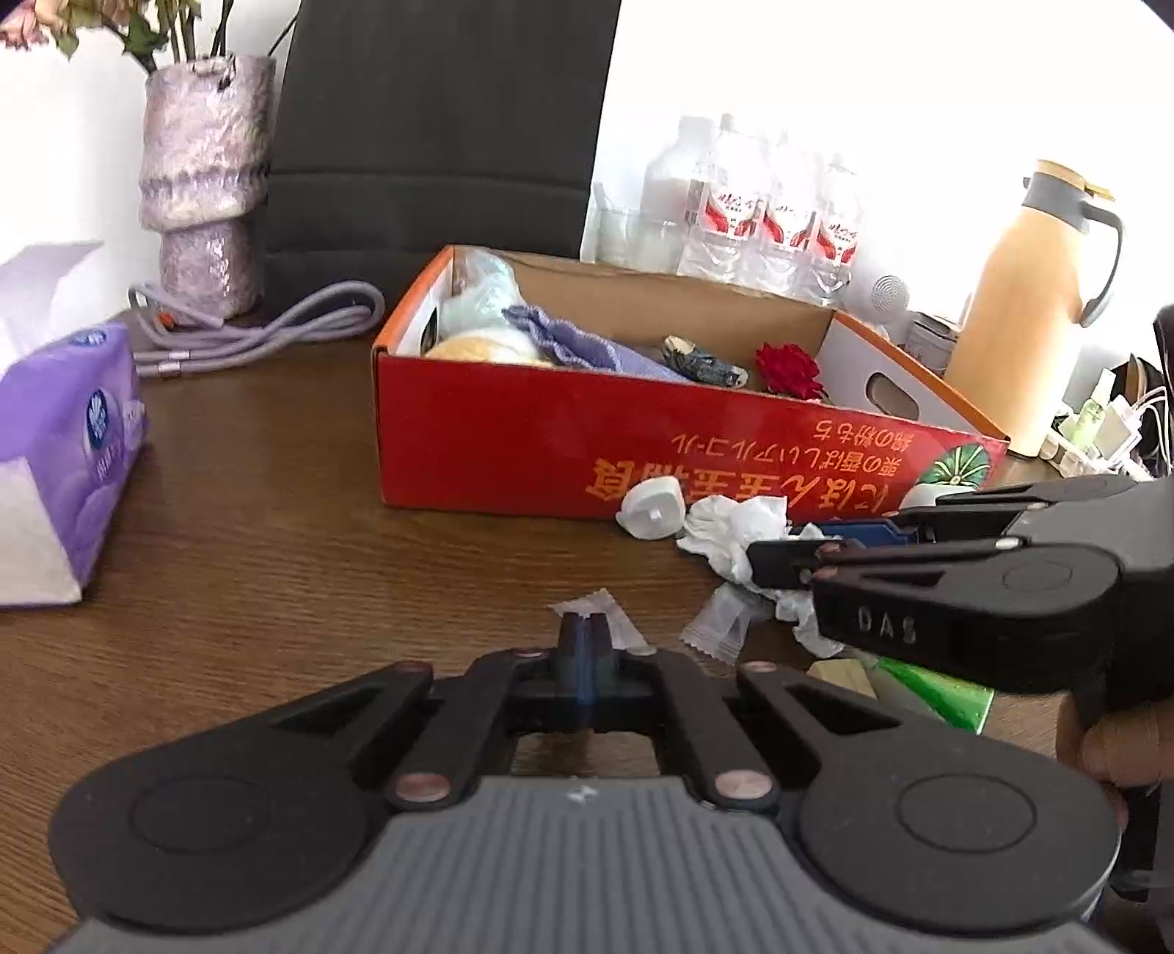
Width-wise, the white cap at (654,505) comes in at 3 cm.
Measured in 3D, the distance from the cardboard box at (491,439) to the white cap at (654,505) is 7 cm.
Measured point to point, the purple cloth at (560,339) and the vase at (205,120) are 35 cm apart.
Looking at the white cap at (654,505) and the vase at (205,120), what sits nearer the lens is the white cap.
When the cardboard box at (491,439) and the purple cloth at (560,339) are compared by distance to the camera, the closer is the cardboard box.
